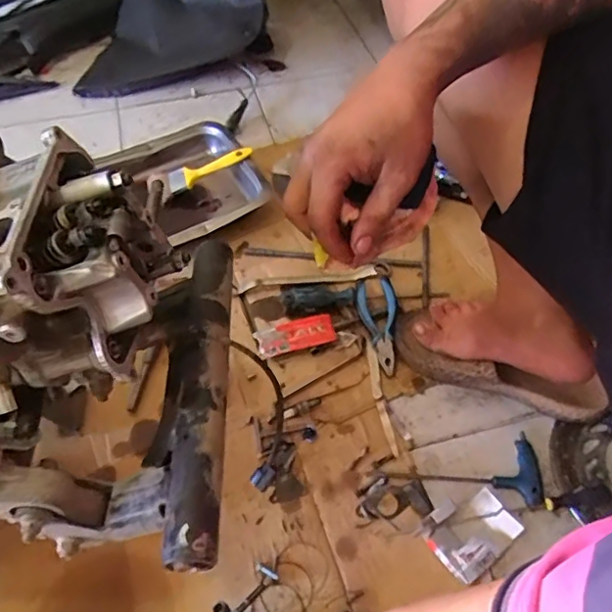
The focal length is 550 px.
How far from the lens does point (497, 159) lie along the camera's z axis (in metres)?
0.49

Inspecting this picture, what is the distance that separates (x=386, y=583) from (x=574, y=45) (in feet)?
1.85

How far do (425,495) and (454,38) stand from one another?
503 mm

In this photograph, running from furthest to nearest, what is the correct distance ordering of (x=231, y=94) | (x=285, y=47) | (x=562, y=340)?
(x=285, y=47) → (x=231, y=94) → (x=562, y=340)

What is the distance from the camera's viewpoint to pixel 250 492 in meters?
0.68

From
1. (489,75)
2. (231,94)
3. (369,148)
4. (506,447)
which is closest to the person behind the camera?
(369,148)

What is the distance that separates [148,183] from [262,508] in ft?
2.18

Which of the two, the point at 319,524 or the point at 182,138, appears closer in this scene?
the point at 319,524

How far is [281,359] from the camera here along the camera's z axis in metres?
0.79

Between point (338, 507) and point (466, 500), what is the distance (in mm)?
156

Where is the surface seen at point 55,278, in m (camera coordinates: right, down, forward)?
(-0.146, -0.016, 0.323)

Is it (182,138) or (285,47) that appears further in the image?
(285,47)

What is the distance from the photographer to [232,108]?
1.30 meters

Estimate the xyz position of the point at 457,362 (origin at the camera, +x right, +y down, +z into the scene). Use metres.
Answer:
(0.204, 0.076, 0.746)

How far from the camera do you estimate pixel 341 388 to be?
0.77 m

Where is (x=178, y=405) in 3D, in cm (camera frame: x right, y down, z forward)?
(-10.1, 7.9, 43.8)

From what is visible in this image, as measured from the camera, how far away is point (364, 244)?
0.41m

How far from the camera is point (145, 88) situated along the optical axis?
1355mm

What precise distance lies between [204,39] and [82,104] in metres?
0.34

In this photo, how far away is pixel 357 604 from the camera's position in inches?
23.75

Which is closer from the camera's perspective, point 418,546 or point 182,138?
point 418,546

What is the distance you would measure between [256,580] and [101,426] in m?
0.30

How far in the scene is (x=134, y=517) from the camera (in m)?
0.40
